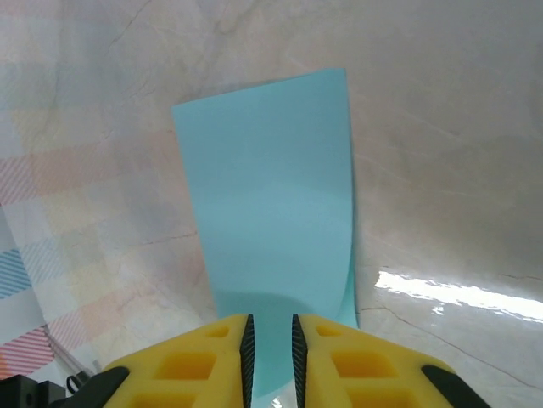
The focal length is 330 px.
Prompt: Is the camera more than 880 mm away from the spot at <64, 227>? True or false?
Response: False.

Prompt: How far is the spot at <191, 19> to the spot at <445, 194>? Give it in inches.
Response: 5.0 in.

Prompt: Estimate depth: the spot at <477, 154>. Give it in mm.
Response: 90 mm.

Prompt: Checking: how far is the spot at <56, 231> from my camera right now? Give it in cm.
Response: 39.8 cm.

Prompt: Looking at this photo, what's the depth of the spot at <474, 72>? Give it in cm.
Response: 8.5 cm.

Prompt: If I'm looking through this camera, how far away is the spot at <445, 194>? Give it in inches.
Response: 3.9 in.

